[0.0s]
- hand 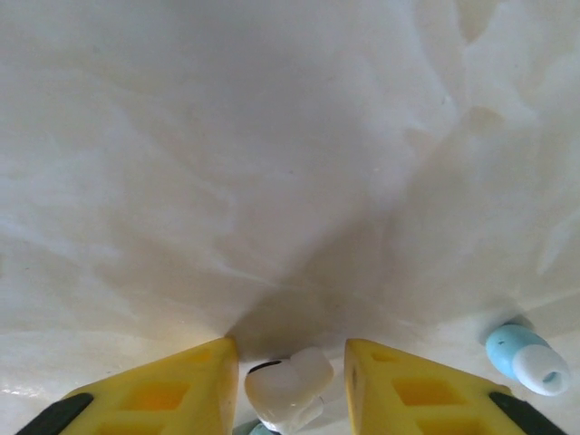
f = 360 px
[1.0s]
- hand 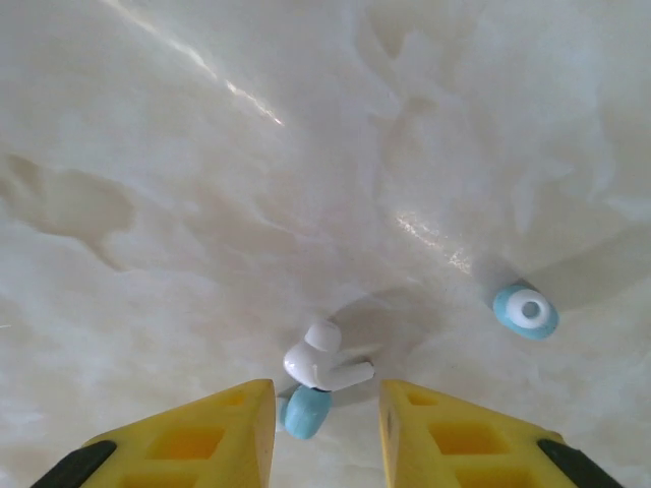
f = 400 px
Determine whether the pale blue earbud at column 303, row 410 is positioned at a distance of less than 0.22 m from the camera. yes
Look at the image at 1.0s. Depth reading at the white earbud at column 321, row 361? approximately 0.140 m
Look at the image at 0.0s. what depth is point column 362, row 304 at approximately 0.091 m
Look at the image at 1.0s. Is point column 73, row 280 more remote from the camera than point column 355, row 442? no
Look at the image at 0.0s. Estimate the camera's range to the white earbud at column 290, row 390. approximately 0.086 m
